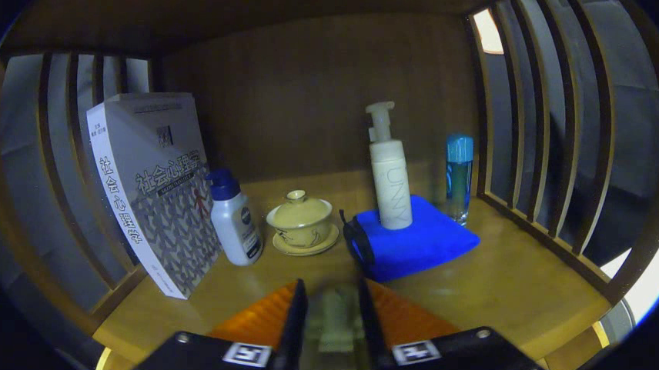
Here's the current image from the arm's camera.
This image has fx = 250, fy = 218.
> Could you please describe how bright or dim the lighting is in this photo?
Rather dim, with shadowy edges
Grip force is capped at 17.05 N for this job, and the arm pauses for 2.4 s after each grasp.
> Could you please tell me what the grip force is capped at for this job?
The grip force is capped at 17.05 N.
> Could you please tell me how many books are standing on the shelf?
There is one book.
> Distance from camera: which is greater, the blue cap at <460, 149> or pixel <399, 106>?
pixel <399, 106>
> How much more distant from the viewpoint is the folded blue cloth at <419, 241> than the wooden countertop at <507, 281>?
2.9 inches
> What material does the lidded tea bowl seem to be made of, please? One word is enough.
Ceramic
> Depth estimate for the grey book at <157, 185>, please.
8.3 inches
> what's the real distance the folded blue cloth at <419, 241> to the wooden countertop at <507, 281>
4.6 inches
